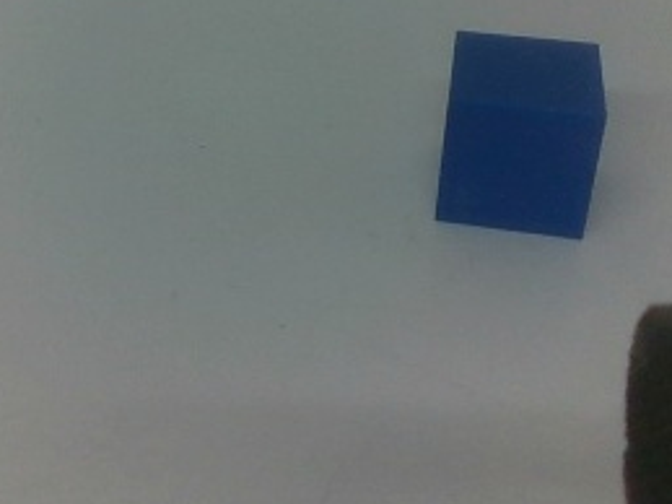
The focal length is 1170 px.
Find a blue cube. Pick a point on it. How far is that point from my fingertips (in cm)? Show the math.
Where the fingertips would meet: at (269, 408), depth ≈ 11.9 cm
Blue cube: at (520, 133), depth ≈ 38.3 cm
Ahead = object depth - fingertip depth = 38.3 - 11.9 = 26.4 cm
Right of the fingertips ≈ 9.1 cm
Down from the fingertips ≈ -2.1 cm
Total distance = sqrt(ahead^2 + right^2 + down^2) = sqrt(26.4^2 + 9.1^2 + (-2.1)^2) = 28.0 cm
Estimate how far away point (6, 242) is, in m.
0.403
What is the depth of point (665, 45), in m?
0.517
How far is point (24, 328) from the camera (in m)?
0.367
